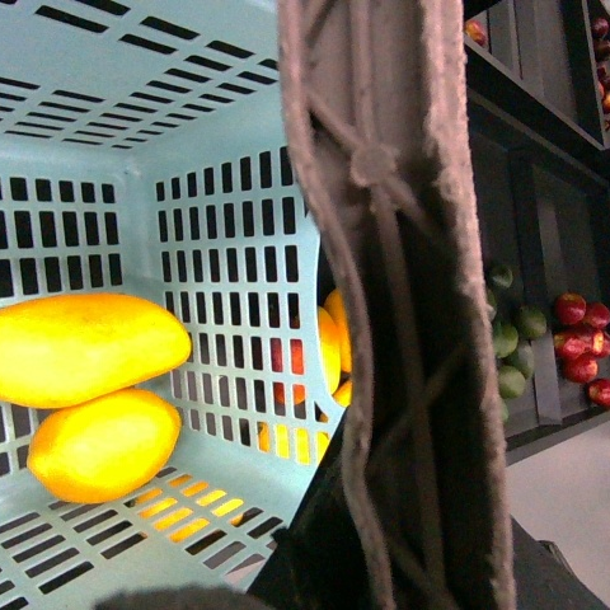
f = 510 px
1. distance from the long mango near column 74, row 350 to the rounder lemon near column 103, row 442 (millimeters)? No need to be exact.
55
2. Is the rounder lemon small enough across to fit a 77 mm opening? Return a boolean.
True
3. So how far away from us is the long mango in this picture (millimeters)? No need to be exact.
261
